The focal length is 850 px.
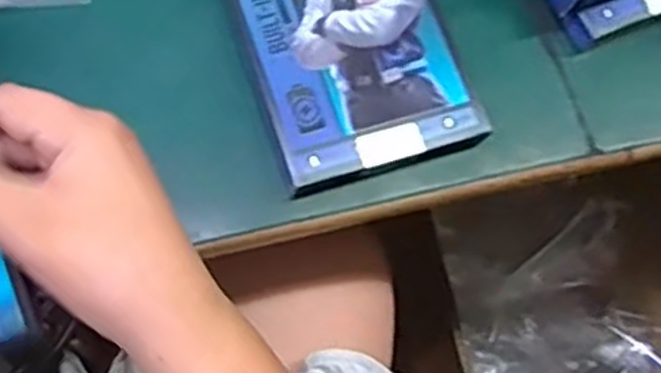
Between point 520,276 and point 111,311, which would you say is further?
point 520,276

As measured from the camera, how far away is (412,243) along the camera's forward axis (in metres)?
0.829

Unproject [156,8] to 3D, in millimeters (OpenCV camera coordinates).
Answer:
(-84, -86, 403)

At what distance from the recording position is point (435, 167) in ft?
1.357

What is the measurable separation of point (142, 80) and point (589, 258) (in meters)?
0.652

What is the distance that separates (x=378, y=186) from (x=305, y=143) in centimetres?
4.4

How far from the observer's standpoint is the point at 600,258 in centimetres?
93.9

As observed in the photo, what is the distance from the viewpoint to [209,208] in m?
0.400

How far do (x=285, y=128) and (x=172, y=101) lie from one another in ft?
0.197

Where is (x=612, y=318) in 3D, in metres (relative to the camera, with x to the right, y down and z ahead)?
(0.259, 0.123, 0.861)

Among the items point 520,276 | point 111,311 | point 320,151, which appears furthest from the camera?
point 520,276

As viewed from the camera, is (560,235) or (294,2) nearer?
(294,2)

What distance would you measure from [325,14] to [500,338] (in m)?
0.582

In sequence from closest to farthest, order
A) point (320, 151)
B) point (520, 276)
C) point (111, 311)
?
point (111, 311) < point (320, 151) < point (520, 276)

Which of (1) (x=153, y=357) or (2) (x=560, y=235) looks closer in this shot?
(1) (x=153, y=357)

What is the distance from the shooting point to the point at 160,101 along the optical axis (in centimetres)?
40.3

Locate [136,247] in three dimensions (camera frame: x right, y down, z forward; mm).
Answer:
(-68, 21, 289)

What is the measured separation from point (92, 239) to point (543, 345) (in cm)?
74.0

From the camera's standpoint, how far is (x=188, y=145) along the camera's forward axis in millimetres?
402

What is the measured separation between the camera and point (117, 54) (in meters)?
0.401

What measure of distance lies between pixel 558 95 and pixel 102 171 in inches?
9.31

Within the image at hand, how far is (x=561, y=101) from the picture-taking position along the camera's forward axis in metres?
0.433

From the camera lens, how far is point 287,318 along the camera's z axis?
0.491 metres
